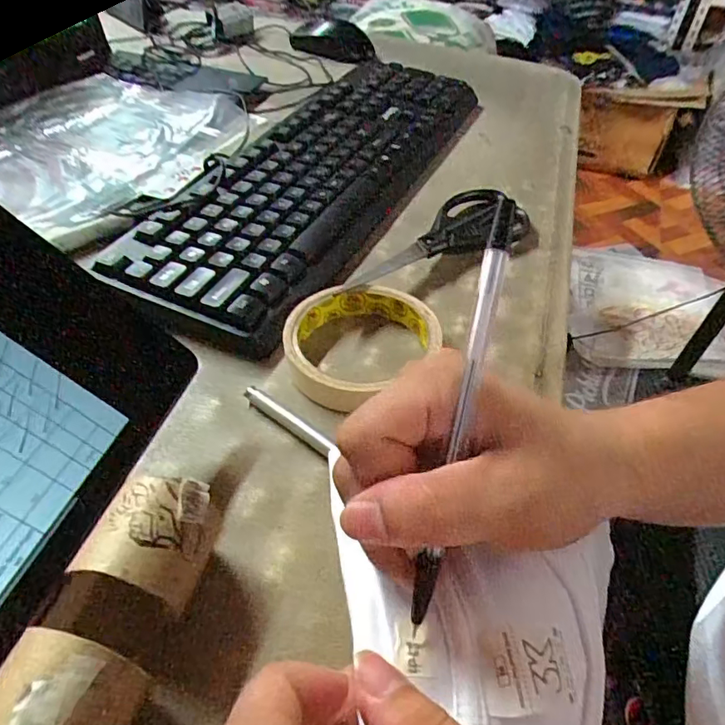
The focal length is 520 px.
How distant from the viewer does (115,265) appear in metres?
0.332

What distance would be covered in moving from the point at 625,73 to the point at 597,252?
80.4 centimetres

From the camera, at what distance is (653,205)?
210.9 centimetres

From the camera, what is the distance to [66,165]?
1.298 feet

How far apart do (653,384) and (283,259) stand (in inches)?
47.23

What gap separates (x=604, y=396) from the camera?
1259 mm

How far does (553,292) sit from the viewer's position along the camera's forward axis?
0.369m

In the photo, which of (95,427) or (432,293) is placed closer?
(95,427)

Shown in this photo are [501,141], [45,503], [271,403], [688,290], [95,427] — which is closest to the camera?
[45,503]

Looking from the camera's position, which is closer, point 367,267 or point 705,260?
point 367,267

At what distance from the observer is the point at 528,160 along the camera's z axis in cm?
51.5

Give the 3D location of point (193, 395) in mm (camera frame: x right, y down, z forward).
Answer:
(-94, 18, 291)

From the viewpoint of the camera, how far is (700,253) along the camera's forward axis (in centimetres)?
176.4

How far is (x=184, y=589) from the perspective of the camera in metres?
0.185

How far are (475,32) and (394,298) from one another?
105.9 cm

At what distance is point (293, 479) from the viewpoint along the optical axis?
0.254 m

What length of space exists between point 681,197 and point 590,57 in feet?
2.207

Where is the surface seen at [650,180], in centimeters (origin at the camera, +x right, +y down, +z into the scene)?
(121.5, -77.0, 221.2)

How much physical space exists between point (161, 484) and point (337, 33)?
0.613m

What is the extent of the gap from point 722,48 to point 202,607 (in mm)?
2523

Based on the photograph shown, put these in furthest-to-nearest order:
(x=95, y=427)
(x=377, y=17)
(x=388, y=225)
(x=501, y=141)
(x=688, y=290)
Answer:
1. (x=688, y=290)
2. (x=377, y=17)
3. (x=501, y=141)
4. (x=388, y=225)
5. (x=95, y=427)

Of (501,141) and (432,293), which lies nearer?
(432,293)

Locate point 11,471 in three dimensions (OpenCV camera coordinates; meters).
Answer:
(-0.123, 0.038, 0.184)
